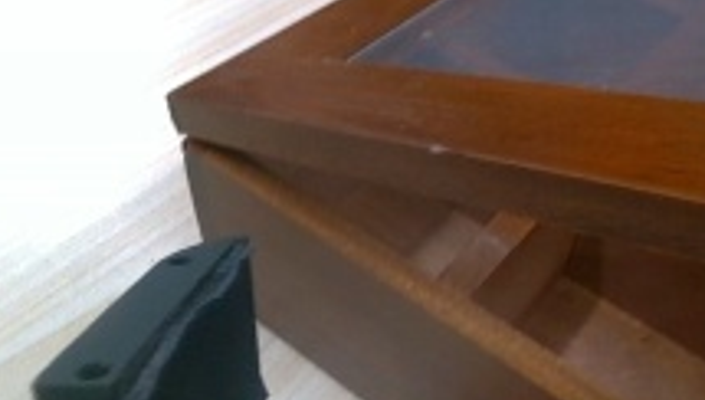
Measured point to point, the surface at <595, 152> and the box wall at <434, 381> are 7 centimetres apart.
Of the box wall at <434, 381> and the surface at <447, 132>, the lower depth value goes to the surface at <447, 132>.
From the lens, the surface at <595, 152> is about 9 centimetres away.
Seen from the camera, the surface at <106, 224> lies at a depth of 21 centimetres.
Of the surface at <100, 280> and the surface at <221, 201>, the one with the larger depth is the surface at <100, 280>.
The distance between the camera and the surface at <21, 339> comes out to 18 centimetres.
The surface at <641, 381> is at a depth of 17 centimetres.
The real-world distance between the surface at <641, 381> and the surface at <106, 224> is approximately 15 centimetres.
